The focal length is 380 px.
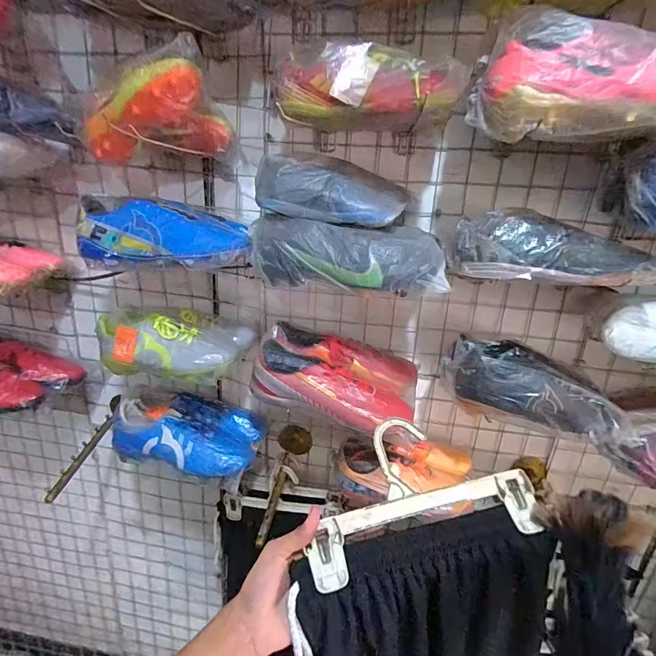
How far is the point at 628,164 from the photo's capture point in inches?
19.39

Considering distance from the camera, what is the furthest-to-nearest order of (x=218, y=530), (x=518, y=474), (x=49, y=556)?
1. (x=49, y=556)
2. (x=218, y=530)
3. (x=518, y=474)

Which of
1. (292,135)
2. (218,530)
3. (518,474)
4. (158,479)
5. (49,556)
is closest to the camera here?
(518,474)

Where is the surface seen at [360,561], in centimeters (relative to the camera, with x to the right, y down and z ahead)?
(3.2, 22.4, 36.9)

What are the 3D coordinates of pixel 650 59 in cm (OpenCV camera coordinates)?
(34.1, -28.4, 40.7)

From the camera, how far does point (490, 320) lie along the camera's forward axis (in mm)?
710

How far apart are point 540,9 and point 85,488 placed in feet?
4.394

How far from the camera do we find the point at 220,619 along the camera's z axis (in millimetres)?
350

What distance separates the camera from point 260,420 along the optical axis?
77.4cm

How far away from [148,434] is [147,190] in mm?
453

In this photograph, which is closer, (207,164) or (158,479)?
(207,164)

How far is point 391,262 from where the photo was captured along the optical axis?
1.688 ft

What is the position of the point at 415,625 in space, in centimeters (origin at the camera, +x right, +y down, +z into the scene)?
(8.6, 29.1, 37.5)

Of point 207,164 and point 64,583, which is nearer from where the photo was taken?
point 207,164

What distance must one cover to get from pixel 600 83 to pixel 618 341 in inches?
12.50

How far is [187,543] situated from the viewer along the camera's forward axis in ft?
3.360

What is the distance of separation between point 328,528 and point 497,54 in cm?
58.2

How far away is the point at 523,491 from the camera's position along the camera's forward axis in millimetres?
408

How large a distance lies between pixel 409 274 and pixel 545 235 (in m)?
0.185

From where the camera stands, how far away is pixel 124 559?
1.080 meters

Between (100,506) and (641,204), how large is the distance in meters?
1.341

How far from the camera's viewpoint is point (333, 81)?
0.463 metres

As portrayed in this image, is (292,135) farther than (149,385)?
No
